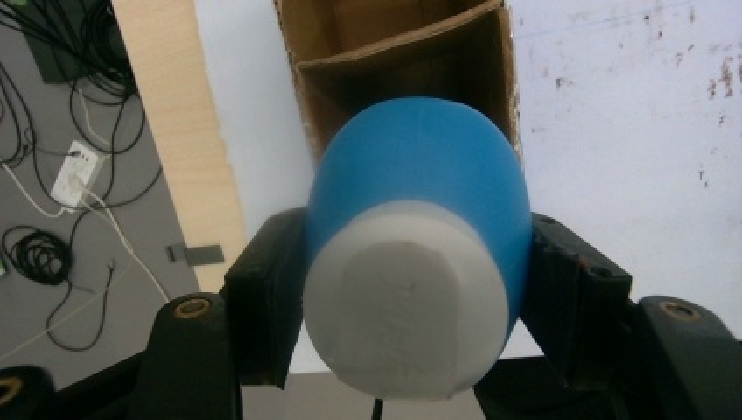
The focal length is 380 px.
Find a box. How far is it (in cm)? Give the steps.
Position in the image: (377, 49)
Endpoints: (295, 79), (514, 72)
Apparent size = √((514 - 295)² + (79 - 72)²) = 219 px
Physical size ≈ 10.0 cm
Distance = focal length · physical size / apparent size = 380 · 10.0 / 219 = 17.4 cm
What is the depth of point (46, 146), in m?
1.12
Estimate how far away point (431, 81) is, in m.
0.33
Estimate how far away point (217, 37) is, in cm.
35.0
